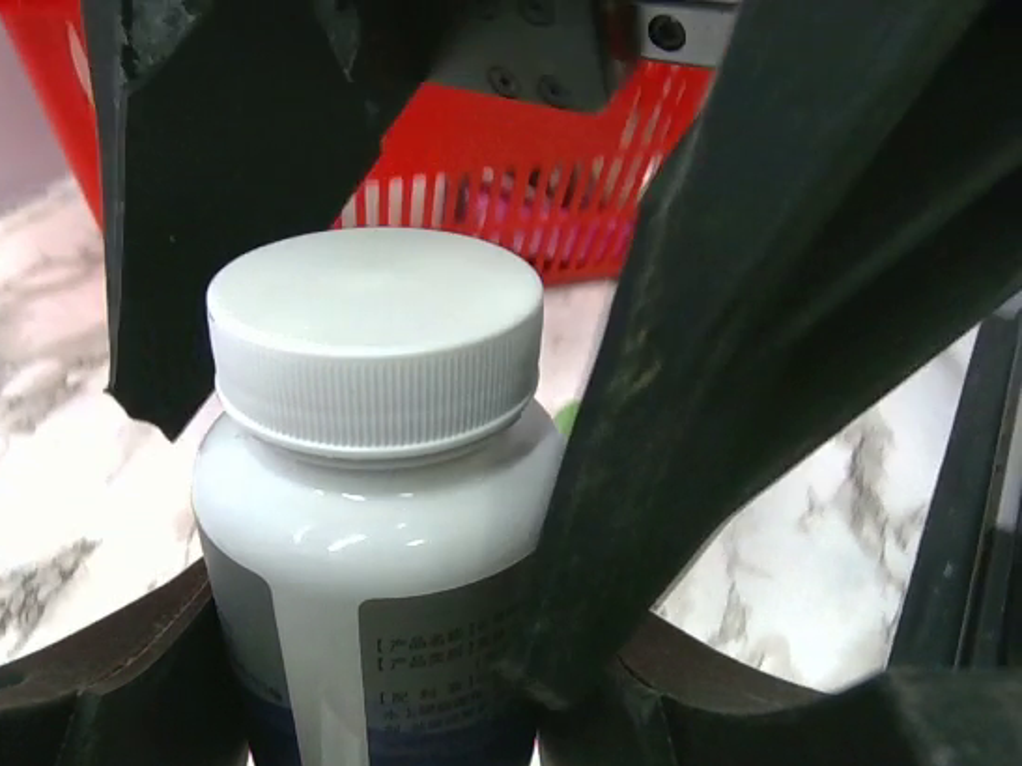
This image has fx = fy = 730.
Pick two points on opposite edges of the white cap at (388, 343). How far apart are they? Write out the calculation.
True size ≈ 3.5 cm
Edge pixels: (212, 343), (539, 343)
Size in pixels = 539 - 212 = 327 px
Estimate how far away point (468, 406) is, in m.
0.075
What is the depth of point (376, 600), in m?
0.080
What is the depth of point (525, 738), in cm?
11.2
